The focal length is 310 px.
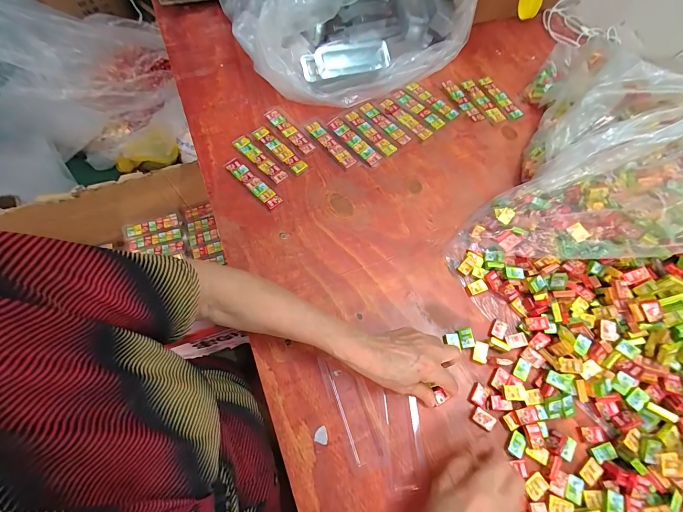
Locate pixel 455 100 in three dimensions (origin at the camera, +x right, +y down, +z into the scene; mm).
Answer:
(223, -305, 604)

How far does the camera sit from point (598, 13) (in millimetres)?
696

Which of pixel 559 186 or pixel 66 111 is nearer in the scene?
pixel 559 186

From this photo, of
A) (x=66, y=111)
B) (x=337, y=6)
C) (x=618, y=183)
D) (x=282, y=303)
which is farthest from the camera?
(x=66, y=111)

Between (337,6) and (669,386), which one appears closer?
(669,386)

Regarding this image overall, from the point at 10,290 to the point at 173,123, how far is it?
1.262 meters

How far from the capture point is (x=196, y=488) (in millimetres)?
257

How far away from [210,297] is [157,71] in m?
1.407

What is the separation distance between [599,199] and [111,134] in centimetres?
157.0

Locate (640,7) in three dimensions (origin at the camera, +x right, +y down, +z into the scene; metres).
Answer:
(0.637, -0.530, 0.653)

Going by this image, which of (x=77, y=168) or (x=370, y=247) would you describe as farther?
(x=77, y=168)

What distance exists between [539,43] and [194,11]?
2.584 ft

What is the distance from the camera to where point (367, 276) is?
0.449 metres

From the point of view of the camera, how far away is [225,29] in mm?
672

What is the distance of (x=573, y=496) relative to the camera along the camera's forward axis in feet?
1.101

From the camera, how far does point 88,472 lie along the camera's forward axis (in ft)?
0.627

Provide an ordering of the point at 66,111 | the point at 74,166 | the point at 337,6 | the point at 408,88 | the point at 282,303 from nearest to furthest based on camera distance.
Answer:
the point at 282,303, the point at 337,6, the point at 408,88, the point at 66,111, the point at 74,166

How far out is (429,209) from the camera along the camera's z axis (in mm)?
502

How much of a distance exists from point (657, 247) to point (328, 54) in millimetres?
578

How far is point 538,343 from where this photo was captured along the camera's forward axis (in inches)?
15.78

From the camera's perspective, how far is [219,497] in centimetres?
30.3

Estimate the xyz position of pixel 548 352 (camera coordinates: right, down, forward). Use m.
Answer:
(0.271, 0.126, 0.400)

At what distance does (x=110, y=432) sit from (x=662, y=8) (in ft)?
3.698
